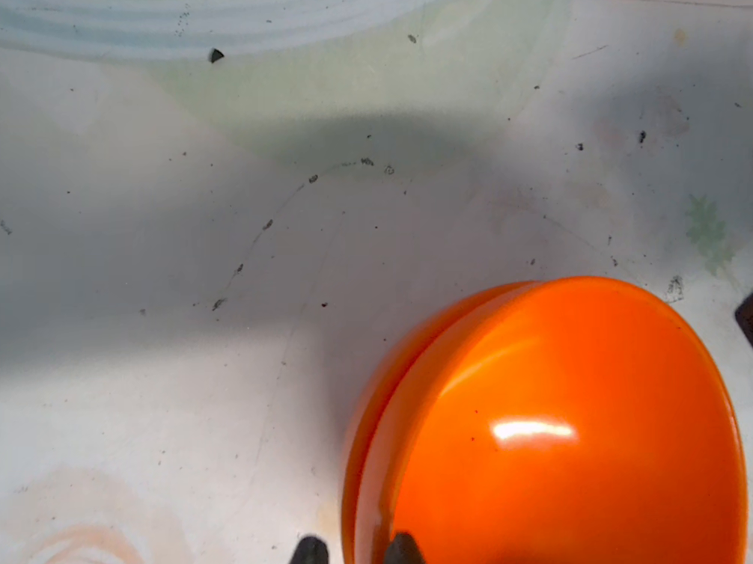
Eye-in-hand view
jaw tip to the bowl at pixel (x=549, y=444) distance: 7.0 cm
